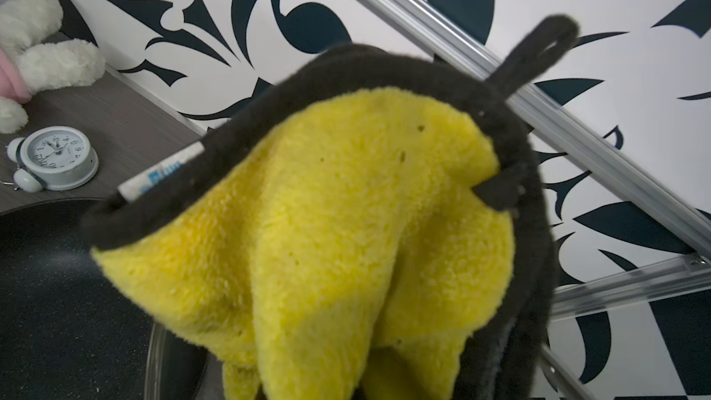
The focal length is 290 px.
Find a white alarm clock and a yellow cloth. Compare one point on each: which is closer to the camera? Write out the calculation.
White alarm clock: pixel (57, 160), depth: about 43.6 cm
Yellow cloth: pixel (341, 251), depth: about 6.8 cm
Compare the depths: 6.8 < 43.6
Closer: yellow cloth
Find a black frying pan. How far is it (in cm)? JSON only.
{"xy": [34, 340], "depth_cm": 35.3}
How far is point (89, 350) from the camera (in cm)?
36.7
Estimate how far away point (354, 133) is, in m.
0.066
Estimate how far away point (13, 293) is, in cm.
35.9
